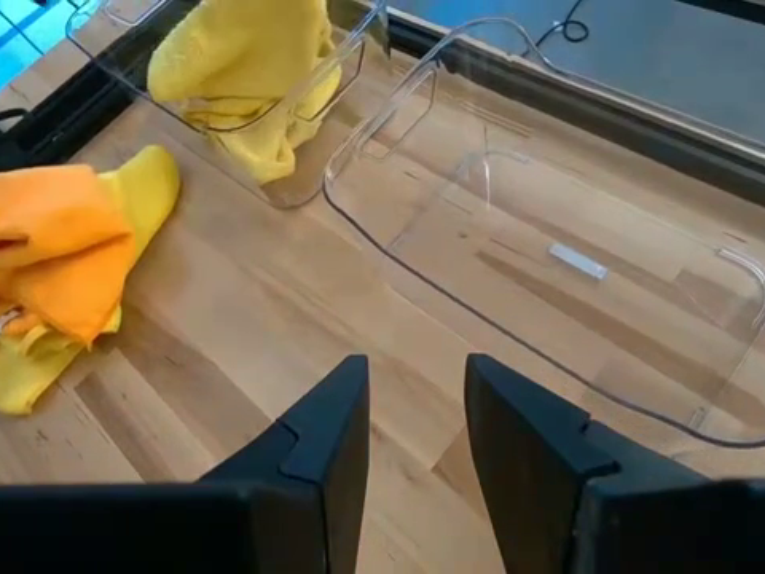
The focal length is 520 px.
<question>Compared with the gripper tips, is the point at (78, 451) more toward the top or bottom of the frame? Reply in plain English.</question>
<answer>The point at (78, 451) is nearer the bottom of the frame than the gripper tips.</answer>
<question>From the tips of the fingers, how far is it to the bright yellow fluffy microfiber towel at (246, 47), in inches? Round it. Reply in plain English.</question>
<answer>The fingertips are 14 inches from the bright yellow fluffy microfiber towel at (246, 47).</answer>
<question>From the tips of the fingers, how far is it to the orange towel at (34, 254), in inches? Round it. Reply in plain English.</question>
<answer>The fingertips are 15 inches from the orange towel at (34, 254).</answer>
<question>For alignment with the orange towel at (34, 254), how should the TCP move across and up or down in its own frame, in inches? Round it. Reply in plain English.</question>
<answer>In the tool frame, pointing the fingers straight at the orange towel at (34, 254) calls for a shift of 10 inches to the left and 2 inches down.</answer>
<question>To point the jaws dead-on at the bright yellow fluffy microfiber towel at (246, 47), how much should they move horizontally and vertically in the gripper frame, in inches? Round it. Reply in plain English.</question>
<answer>The sideways and vertical offset from the gripper's axis to the bright yellow fluffy microfiber towel at (246, 47) is 4 inches to the left and 4 inches up.</answer>
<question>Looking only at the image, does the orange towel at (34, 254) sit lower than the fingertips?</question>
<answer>No.</answer>
